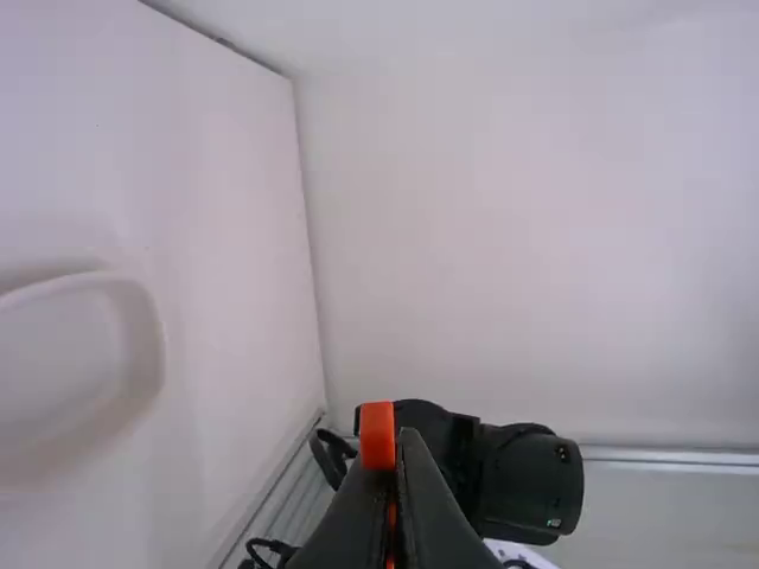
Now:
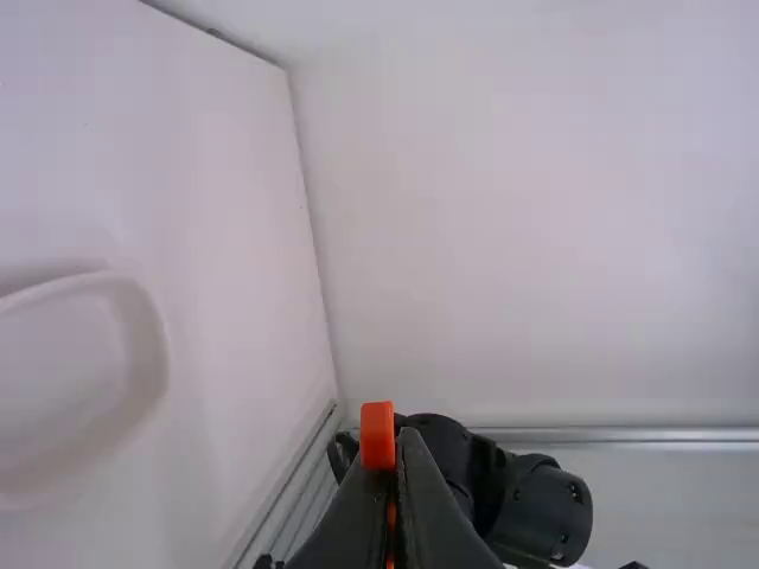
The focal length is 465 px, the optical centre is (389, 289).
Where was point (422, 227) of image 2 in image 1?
[418, 237]
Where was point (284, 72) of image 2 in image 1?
[288, 82]
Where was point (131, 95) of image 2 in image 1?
[139, 100]
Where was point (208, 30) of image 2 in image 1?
[216, 38]
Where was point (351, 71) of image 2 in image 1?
[354, 83]
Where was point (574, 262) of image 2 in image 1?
[565, 278]
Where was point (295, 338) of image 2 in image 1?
[288, 342]
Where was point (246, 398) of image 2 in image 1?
[237, 401]
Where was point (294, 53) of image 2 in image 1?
[299, 63]
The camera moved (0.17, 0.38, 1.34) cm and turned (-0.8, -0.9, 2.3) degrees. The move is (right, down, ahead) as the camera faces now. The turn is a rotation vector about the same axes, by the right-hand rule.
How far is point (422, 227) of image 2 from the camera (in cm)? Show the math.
Same point in image 1: (418, 237)
Lens distortion: small
With the camera's turn undone = (418, 237) rotated by (0.8, 0.9, -2.3) degrees = (423, 229)
Parallax in y = 229 − 227 = 2 px, too small to triangulate
Depth ≈ 92.3 cm
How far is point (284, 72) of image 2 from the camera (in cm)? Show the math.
Same point in image 1: (288, 82)
Lens distortion: small
With the camera's turn undone = (288, 82) rotated by (0.8, 0.9, -2.3) degrees = (287, 79)
Parallax in y = 79 − 72 = 7 px, too small to triangulate
Depth ≈ 88.2 cm
